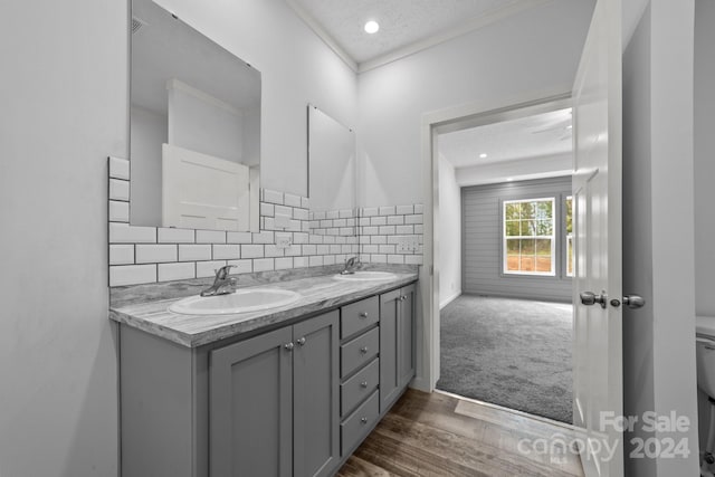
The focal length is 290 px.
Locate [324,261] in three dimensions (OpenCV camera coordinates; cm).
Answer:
(-26, 18, 223)

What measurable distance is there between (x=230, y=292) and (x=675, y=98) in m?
1.82

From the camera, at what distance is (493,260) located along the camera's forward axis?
6.12 meters

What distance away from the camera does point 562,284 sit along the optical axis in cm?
547

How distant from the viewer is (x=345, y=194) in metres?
2.49

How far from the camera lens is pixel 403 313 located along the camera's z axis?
2053 mm

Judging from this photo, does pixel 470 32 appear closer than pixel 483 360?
Yes

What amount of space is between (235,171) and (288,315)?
95 centimetres

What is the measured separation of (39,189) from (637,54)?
2.16 metres

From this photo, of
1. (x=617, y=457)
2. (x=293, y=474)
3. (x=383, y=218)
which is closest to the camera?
(x=617, y=457)

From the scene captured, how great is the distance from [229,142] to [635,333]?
202 centimetres

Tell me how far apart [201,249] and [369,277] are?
124 centimetres

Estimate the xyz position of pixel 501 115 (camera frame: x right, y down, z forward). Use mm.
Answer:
(1053, -901, 2092)

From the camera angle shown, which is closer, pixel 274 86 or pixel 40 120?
pixel 40 120

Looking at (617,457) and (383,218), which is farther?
(383,218)

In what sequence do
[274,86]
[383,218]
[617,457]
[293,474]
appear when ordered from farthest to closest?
[383,218] > [274,86] > [293,474] > [617,457]

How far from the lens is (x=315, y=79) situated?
220cm

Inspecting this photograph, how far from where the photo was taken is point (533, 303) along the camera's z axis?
17.5 feet

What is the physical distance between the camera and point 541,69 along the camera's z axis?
1.89 metres

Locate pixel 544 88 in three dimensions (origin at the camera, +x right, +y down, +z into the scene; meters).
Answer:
(1.22, -0.98, 1.86)

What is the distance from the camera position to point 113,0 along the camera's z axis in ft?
3.71

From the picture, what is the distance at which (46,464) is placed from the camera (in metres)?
0.94

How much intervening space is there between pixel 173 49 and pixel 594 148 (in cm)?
188
